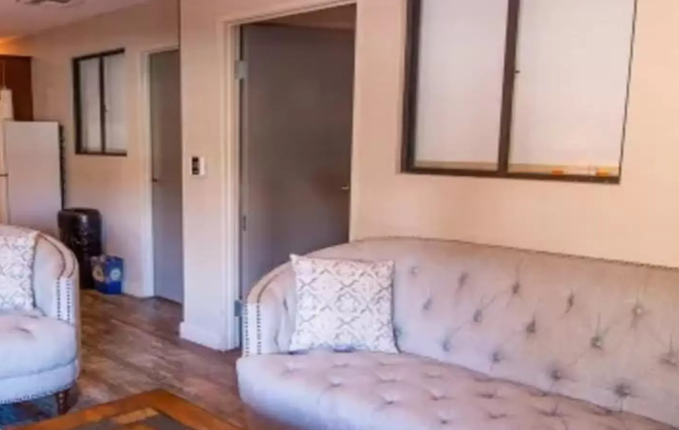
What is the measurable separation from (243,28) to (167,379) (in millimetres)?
2055

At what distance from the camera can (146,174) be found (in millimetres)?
5247

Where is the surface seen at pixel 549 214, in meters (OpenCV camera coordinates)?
(0.77, 0.00, 2.84)

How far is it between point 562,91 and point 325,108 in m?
2.16

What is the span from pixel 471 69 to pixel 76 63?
4.06 metres

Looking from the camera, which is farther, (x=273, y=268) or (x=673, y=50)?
(x=273, y=268)

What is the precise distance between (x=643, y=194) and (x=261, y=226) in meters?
2.35

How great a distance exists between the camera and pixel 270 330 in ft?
8.95

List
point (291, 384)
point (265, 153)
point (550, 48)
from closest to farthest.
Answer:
point (291, 384)
point (550, 48)
point (265, 153)

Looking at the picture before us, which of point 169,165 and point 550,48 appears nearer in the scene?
point 550,48

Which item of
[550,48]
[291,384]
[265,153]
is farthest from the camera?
[265,153]

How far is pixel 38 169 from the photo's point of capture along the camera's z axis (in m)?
5.83

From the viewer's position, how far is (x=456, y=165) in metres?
3.16

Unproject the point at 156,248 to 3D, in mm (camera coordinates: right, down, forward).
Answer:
(-1489, 275, 5361)

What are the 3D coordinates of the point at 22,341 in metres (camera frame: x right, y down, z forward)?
(-1.39, 0.56, 2.77)

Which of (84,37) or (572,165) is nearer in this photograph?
(572,165)

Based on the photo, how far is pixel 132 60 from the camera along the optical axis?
5150mm

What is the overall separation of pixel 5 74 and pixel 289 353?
4933 millimetres

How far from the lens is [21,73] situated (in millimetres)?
6229

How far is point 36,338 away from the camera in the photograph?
2811mm

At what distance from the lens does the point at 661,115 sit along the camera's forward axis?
101 inches

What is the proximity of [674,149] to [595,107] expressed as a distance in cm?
34

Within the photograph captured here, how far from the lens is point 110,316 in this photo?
15.8 feet
